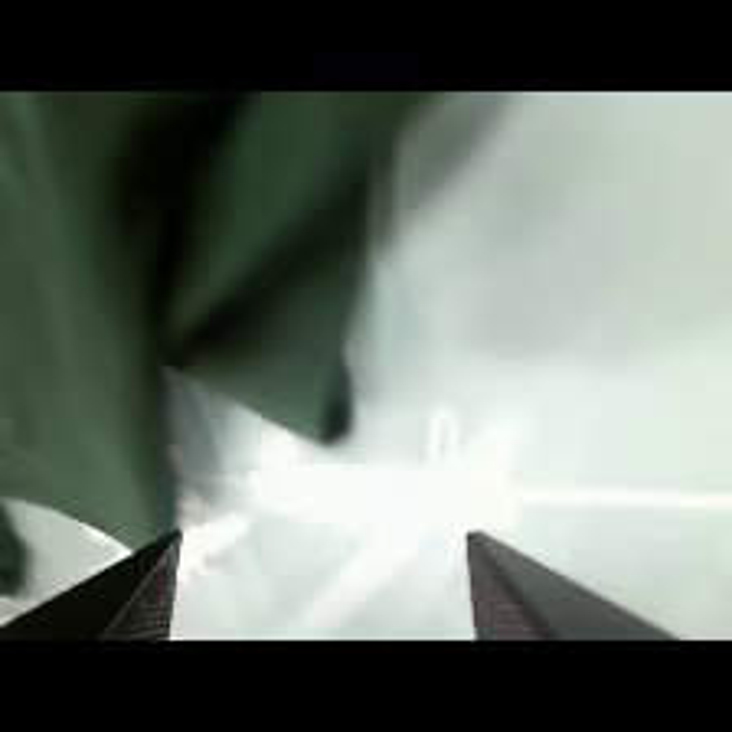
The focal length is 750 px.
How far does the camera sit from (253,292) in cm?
22.9

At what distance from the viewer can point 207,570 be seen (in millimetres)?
347

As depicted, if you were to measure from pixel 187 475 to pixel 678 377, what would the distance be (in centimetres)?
19.7

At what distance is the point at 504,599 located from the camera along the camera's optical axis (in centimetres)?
16.7

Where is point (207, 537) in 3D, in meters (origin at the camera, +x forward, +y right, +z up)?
(0.330, -0.049, -0.058)

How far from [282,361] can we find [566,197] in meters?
0.105

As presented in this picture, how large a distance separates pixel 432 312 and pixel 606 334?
0.044 m

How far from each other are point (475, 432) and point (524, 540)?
0.038m

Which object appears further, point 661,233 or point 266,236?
point 266,236

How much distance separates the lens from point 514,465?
20.8cm

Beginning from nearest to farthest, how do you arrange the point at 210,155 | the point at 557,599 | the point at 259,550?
the point at 557,599 < the point at 210,155 < the point at 259,550

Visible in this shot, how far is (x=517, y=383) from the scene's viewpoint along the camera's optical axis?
19.3 cm

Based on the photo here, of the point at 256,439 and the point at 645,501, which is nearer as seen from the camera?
the point at 645,501

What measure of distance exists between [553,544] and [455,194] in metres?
0.103

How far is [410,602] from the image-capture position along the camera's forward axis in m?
0.269

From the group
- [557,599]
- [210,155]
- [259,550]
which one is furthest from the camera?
[259,550]

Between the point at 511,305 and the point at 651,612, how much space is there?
0.315ft

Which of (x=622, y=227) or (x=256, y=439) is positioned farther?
(x=256, y=439)

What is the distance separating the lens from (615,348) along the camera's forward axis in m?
0.173

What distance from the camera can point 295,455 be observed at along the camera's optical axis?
262 mm

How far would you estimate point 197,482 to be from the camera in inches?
12.14

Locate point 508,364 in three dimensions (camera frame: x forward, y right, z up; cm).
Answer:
(19.2, 4.9, 1.1)

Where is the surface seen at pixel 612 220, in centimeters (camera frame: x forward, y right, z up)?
(15.9, 6.3, 4.0)
